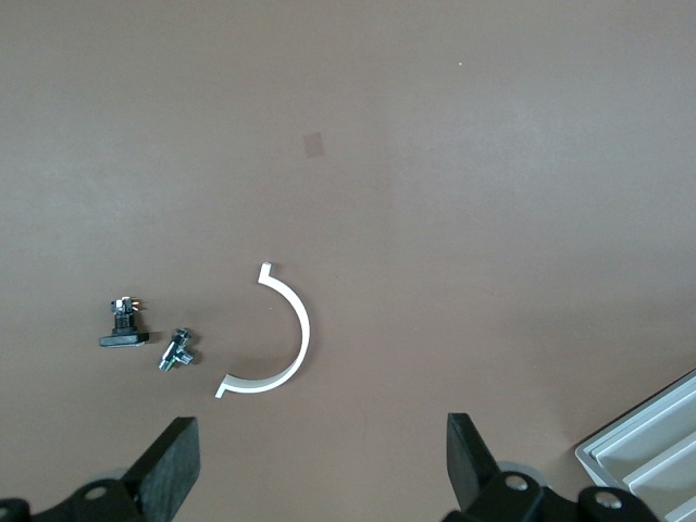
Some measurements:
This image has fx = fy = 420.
straight-line distance the surface at column 138, row 169 to the surface at column 88, row 374 (inches) ... 11.6
the surface at column 91, row 207 depth value (inches) ... 22.0
the surface at column 554, row 103 z-depth (inches) ... 21.6
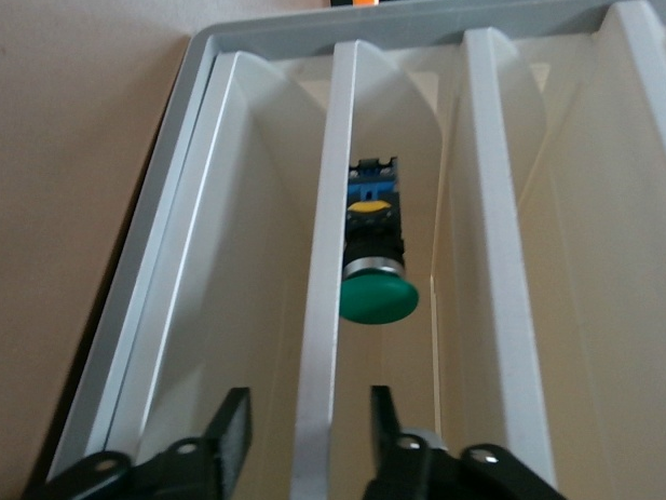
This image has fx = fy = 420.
straight-line distance the surface at column 393, row 459 to the surface at column 273, row 264 (inches) ... 8.0
the surface at column 582, row 365 depth value (inches) ... 8.7
the surface at column 28, row 468 z-depth (inches) ... 5.3
